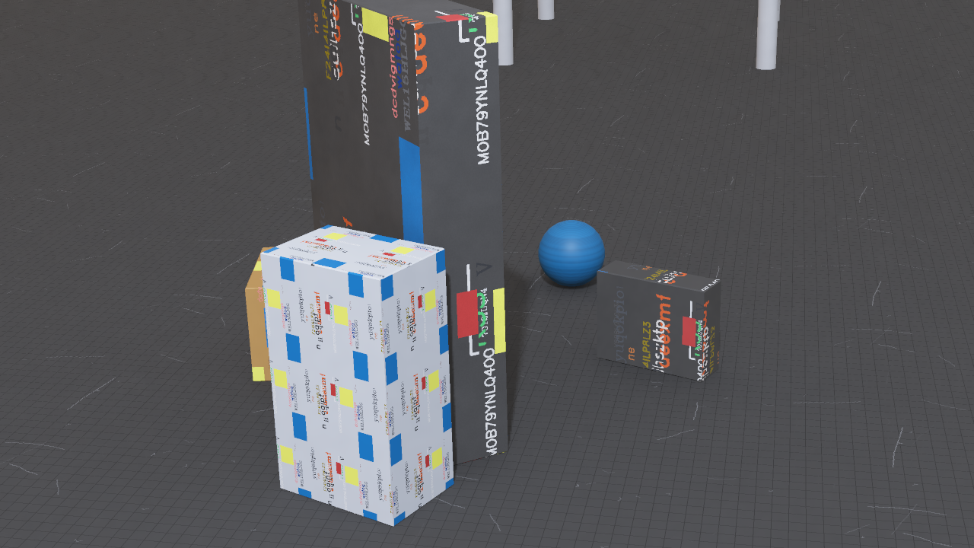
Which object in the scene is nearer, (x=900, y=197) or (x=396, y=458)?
(x=396, y=458)

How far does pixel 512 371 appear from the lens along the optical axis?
1.058m

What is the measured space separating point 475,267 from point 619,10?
1.712 metres

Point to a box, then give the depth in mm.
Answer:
(360, 371), 825 mm

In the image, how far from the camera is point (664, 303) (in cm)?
102.9

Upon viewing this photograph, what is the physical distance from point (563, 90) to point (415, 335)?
3.744 feet

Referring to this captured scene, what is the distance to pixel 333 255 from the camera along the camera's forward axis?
0.835 meters

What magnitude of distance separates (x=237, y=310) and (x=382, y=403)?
398 millimetres

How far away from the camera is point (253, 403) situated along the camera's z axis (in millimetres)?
1018

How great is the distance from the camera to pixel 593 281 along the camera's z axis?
123.2cm

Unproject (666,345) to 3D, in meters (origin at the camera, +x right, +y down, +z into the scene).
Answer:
(0.130, 0.052, 1.039)

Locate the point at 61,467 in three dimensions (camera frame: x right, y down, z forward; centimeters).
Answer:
(-27.8, 12.6, 93.3)

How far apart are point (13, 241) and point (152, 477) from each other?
1.797 feet

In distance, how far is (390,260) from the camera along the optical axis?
2.702ft

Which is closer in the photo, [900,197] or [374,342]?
[374,342]

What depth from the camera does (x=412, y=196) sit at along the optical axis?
86.4 centimetres

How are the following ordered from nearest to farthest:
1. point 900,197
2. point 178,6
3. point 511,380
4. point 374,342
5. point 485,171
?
point 374,342, point 485,171, point 511,380, point 900,197, point 178,6

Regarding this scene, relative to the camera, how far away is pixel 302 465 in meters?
0.879
